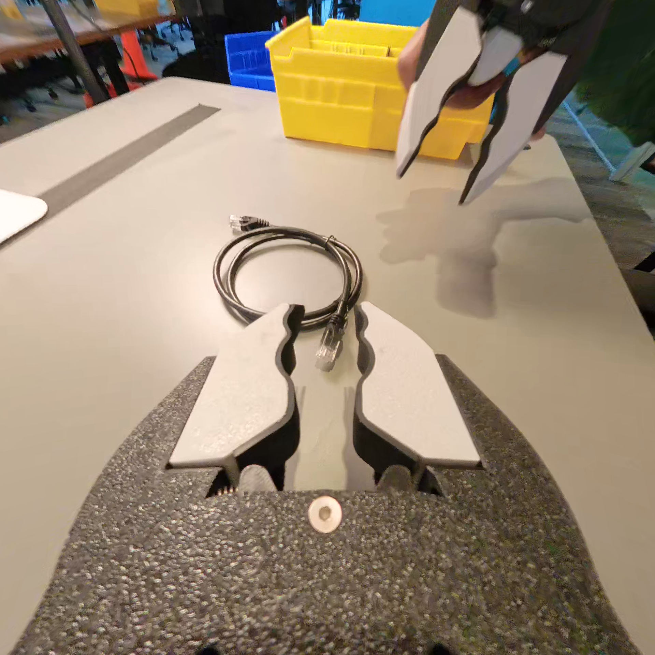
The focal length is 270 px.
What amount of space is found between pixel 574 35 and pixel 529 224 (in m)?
0.181

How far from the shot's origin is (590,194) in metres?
2.050

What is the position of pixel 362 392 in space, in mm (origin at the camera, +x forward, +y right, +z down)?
(79, 10, 19)

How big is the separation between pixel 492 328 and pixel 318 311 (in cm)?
14.4

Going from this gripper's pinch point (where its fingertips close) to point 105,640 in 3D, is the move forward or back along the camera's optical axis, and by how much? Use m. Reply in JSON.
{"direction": "back", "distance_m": 0.107}

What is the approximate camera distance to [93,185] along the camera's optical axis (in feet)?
1.057

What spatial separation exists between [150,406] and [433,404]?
6.92 inches

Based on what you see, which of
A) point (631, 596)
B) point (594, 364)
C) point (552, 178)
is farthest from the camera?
point (552, 178)

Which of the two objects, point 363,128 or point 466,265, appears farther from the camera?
point 363,128

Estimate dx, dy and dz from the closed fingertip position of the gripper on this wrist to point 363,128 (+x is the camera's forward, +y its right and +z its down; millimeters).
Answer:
(247, 52, -273)

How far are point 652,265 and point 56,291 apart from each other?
96.7cm

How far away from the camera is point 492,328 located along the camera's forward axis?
0.225 metres

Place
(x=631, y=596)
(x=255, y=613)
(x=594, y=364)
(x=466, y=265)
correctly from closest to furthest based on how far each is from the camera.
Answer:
1. (x=255, y=613)
2. (x=631, y=596)
3. (x=594, y=364)
4. (x=466, y=265)

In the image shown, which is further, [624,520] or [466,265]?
[466,265]

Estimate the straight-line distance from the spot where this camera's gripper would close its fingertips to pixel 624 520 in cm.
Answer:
20.1

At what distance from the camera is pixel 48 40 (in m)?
1.177

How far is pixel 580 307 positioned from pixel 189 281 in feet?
1.136

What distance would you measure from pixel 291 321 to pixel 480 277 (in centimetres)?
21.8

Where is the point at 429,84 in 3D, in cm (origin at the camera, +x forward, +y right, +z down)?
(18.6, 6.9, -16.4)

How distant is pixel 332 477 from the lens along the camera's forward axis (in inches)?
6.17

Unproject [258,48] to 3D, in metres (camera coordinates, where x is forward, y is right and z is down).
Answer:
(0.611, -0.153, -0.620)

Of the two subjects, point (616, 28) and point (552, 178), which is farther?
point (552, 178)

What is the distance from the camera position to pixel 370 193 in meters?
0.341

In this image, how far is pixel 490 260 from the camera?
276 mm

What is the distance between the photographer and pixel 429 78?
0.605 feet

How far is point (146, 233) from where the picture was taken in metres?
0.276

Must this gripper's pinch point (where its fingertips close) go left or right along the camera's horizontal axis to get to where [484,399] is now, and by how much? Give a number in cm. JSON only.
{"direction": "right", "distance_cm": 4.4}
